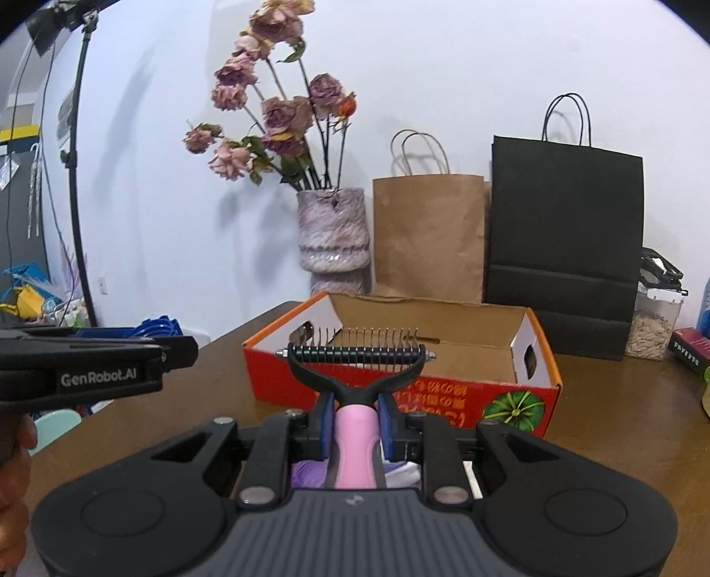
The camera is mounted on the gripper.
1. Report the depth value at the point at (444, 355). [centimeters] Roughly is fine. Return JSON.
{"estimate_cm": 47}
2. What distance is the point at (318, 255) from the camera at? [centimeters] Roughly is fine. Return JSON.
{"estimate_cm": 56}
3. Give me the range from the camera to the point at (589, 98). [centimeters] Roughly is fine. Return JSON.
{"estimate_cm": 37}
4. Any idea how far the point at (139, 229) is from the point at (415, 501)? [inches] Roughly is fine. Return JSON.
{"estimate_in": 49}
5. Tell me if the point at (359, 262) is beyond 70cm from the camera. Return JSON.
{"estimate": false}
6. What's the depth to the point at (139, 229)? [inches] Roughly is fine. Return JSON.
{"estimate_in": 38}
